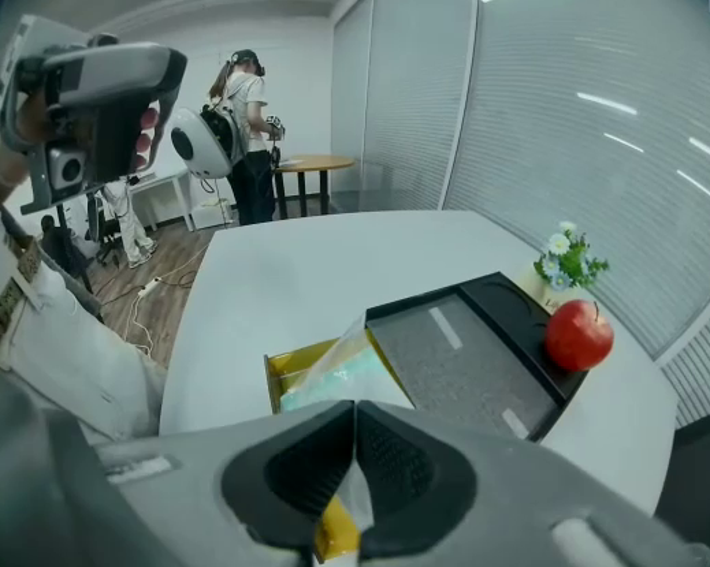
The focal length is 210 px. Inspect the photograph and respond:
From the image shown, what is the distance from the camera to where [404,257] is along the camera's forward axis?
1.545 ft

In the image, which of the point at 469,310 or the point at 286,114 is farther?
the point at 286,114

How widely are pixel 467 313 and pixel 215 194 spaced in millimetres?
3243

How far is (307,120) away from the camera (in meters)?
2.23

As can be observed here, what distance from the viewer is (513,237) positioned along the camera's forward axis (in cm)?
66.1

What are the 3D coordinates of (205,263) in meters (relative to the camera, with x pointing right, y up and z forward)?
(-0.341, 0.051, 0.417)

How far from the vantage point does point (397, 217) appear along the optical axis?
0.67m

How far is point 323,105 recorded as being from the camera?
2164 millimetres

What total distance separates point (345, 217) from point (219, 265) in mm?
386

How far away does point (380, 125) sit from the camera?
138.3 centimetres

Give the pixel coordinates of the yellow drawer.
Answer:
[283, 368]

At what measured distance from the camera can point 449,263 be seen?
18.46 inches

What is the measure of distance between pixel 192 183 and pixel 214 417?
323.9cm

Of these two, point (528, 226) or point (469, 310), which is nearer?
point (469, 310)

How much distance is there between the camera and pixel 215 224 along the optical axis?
2284mm

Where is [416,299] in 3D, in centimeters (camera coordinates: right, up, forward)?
(7.6, -2.0, 24.9)

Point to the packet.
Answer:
(329, 373)

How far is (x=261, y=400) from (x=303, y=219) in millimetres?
528

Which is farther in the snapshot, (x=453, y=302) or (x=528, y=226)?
(x=528, y=226)
